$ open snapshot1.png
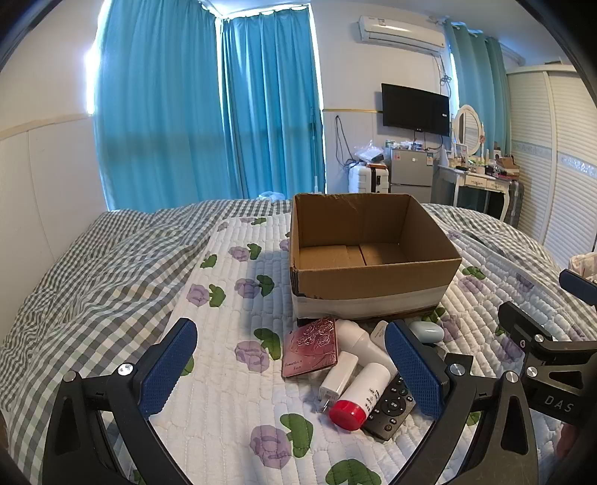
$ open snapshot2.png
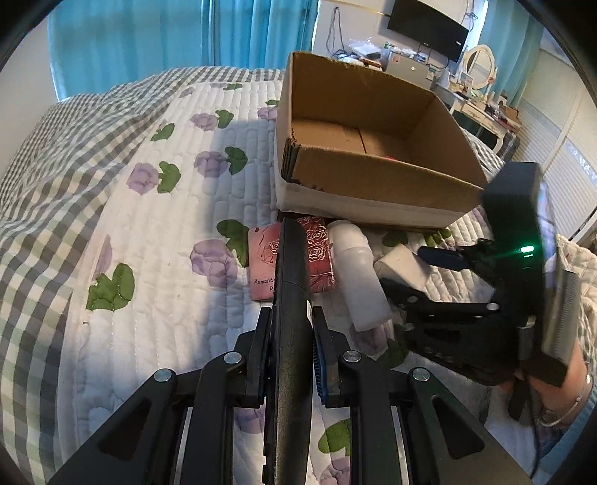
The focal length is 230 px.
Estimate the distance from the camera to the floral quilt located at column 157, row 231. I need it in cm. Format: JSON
{"result_cm": 16.7}
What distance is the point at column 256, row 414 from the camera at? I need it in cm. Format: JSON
{"result_cm": 13.0}
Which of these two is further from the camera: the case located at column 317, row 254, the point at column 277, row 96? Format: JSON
{"result": "point at column 277, row 96"}
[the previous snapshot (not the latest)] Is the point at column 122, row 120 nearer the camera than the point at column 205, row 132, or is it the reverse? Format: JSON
{"result": "point at column 122, row 120"}
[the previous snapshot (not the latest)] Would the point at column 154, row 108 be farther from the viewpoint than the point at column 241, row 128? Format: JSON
{"result": false}
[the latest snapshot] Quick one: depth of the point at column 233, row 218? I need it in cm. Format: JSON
{"result_cm": 21.3}
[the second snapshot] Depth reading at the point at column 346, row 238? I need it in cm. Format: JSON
{"result_cm": 19.3}
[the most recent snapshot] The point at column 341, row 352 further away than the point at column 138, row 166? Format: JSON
{"result": false}
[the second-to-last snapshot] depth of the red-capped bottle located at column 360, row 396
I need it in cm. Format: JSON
{"result_cm": 18.0}
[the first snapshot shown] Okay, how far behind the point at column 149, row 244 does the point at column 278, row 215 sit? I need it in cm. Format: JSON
{"result_cm": 15.1}
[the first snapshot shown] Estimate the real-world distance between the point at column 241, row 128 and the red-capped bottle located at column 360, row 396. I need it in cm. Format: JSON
{"result_cm": 235.3}
